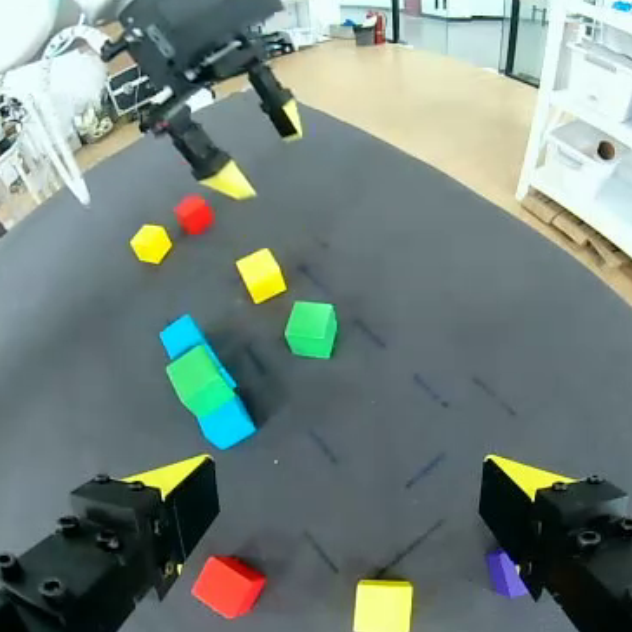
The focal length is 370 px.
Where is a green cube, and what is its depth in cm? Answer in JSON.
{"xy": [313, 327], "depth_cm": 26.1}
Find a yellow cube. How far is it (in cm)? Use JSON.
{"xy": [382, 601], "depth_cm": 15.9}
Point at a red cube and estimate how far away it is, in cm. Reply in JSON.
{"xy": [230, 587], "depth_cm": 16.3}
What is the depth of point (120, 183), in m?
0.469
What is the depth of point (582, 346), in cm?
27.1
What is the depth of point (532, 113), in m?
2.096
